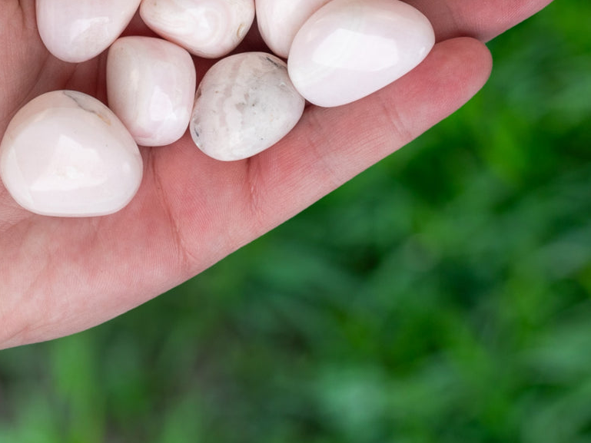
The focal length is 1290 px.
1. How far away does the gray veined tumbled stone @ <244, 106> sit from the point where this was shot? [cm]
29.3 cm.
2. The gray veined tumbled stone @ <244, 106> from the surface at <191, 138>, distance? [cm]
2.0 cm.
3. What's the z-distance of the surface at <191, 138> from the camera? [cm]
30.7 cm.
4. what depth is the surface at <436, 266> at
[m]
0.344 m.
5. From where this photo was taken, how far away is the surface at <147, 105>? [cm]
29.5 cm.
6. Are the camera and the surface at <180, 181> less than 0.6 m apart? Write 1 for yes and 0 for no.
1
